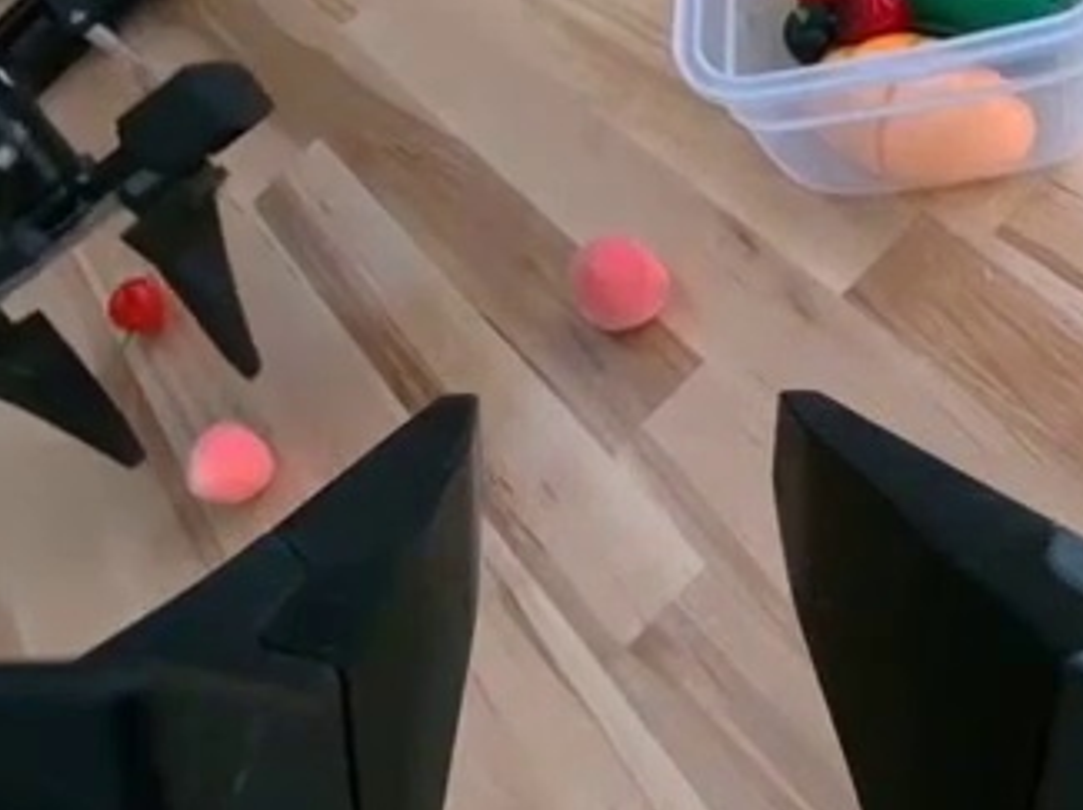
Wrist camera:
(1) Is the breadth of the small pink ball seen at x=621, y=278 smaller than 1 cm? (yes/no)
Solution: No
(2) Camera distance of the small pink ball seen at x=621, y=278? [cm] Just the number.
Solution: 36.2
